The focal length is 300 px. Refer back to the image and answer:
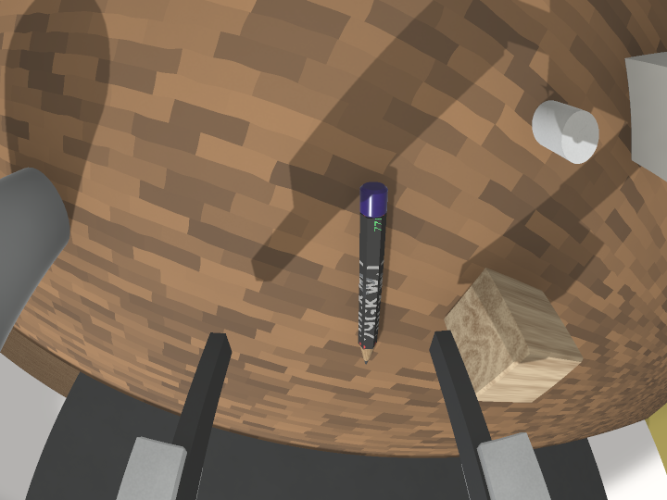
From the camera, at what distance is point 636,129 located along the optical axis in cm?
7.3

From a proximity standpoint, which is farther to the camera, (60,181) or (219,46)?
(60,181)

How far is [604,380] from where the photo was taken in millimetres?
212

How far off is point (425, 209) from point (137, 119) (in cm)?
11.2

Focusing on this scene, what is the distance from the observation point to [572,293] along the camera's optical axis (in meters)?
0.132

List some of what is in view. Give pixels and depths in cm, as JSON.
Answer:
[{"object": "block", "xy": [510, 339], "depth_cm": 9.2}, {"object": "pencil", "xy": [371, 262], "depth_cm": 10.9}, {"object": "cap", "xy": [566, 131], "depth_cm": 6.8}]

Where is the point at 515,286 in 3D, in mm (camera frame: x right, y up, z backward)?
(82, -16, -117)

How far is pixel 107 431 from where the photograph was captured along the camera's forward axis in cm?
35.4

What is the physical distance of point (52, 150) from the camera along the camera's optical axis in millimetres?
88

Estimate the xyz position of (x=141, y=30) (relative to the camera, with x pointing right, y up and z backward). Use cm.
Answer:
(-6.5, 7.4, -6.7)

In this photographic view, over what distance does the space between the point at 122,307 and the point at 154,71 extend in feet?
0.427

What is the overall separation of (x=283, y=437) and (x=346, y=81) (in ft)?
0.914

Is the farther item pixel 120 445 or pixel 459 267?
pixel 120 445

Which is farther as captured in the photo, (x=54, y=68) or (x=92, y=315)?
(x=92, y=315)

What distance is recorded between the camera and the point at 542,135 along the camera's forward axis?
0.263 ft

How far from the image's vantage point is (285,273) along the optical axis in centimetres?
12.4

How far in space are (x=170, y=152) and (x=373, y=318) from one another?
10.6cm

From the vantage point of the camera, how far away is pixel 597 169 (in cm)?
9.1
